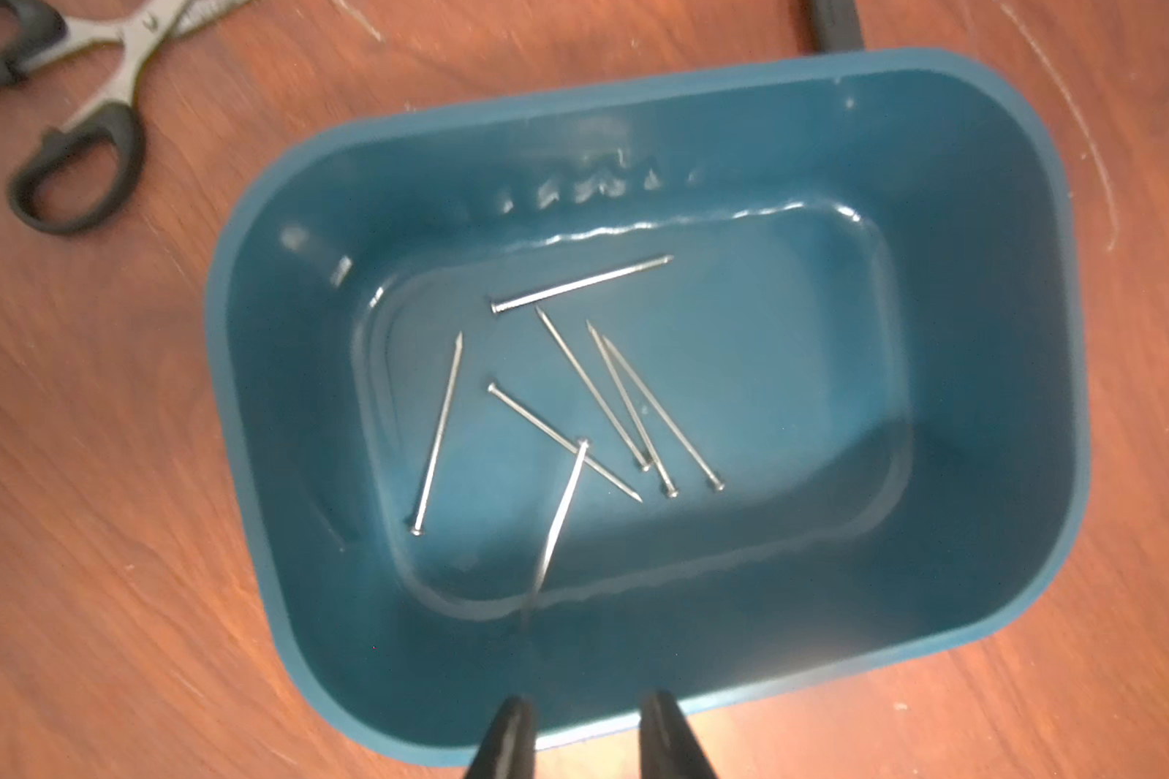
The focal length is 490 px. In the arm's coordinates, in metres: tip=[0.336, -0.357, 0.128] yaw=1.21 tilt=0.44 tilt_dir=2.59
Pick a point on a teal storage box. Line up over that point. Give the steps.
Teal storage box: pixel (964, 209)
Where the gripper would land: (572, 544)
Gap right in the picture ≈ 0.132 m
Gap up in the picture ≈ 0.115 m
Picture right, in the arm's axes = (cos(yaw), sin(yaw)) = (cos(1.21), sin(1.21)) = (0.353, 0.936)
Picture up, in the arm's axes = (-sin(yaw), cos(yaw)) = (-0.936, 0.353)
Move = gap right * picture right + gap up * picture up = 0.132 * (0.353, 0.936) + 0.115 * (-0.936, 0.353) = (-0.061, 0.164) m
New position = tip + move = (0.336, -0.357) + (-0.061, 0.164) = (0.275, -0.193) m
Length of the move = sqrt((-0.061)^2 + 0.164^2) = 0.175 m
Lined up before moving (within 0.02 m)? 0.175 >= 0.02, so no
